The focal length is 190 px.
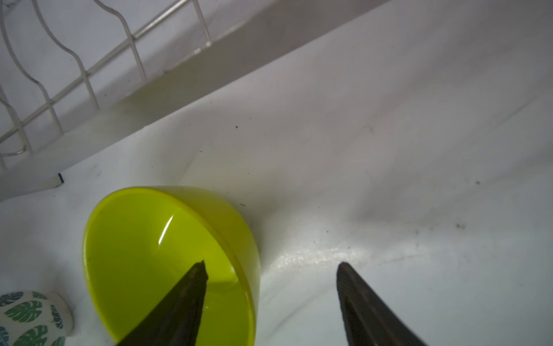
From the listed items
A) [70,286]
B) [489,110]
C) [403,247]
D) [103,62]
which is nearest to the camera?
[489,110]

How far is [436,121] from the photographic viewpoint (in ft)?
0.315

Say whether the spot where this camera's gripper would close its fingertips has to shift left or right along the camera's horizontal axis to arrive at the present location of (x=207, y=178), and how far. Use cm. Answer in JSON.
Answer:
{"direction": "left", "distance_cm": 4.4}

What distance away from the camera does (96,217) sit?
10.9 centimetres

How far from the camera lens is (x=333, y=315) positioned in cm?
13.2

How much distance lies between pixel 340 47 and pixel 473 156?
8.3 cm

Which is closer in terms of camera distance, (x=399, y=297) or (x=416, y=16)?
(x=416, y=16)

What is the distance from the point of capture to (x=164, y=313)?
6.4cm

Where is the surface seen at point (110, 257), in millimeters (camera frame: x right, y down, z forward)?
(-106, 58, 129)

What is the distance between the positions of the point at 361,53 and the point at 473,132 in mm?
64

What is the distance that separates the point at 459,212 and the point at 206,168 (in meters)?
0.152

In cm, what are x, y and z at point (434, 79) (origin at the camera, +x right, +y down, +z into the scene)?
(8.0, -3.8, 9.3)

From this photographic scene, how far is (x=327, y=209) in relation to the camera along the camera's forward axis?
120mm

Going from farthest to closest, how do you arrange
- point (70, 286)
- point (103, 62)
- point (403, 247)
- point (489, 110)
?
point (70, 286), point (103, 62), point (403, 247), point (489, 110)

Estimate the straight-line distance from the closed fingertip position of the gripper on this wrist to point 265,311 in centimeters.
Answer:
7.7

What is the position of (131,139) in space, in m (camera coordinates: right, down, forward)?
(-0.110, -0.019, 0.154)

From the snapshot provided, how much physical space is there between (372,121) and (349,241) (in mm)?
69

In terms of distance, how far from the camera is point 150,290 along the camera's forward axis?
14.4 cm

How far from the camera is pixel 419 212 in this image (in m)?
0.106

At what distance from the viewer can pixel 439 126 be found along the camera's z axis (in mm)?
96

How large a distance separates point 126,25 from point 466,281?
25.4cm

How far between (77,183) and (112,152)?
0.061 metres

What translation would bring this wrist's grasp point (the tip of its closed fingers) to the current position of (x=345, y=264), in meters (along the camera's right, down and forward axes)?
(0.036, -0.007, -0.006)

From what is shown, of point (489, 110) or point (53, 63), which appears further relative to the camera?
point (53, 63)

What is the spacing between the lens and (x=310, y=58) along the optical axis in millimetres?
107

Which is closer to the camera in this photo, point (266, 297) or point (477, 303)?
point (477, 303)

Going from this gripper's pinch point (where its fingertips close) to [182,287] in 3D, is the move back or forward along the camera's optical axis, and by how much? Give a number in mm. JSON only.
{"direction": "back", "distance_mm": 19}
